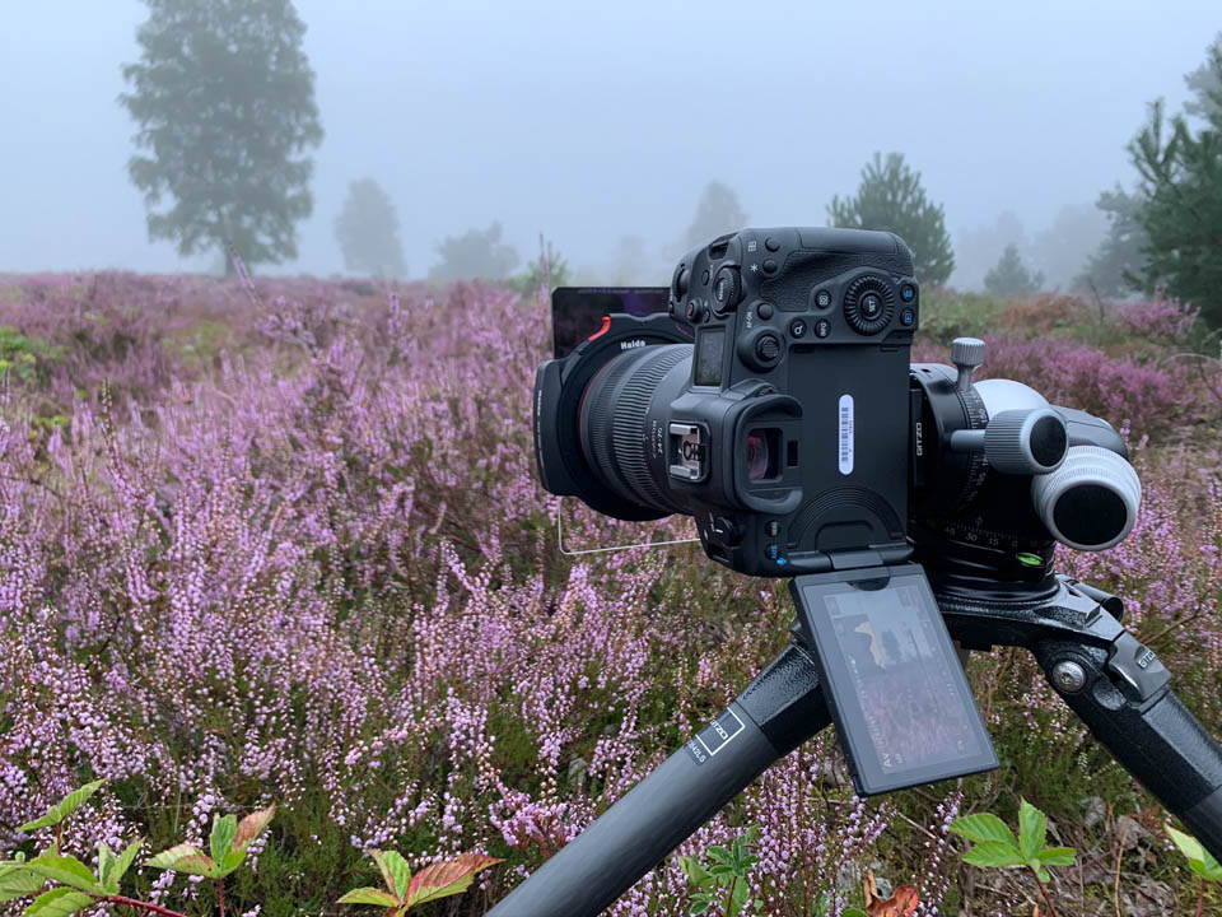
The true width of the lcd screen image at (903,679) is 39 mm.
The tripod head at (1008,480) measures 99 mm across.
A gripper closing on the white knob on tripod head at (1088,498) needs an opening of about 40 mm.
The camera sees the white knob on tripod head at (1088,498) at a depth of 392 mm.
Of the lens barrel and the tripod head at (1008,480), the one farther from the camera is the lens barrel.
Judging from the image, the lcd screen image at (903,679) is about 70 mm long.
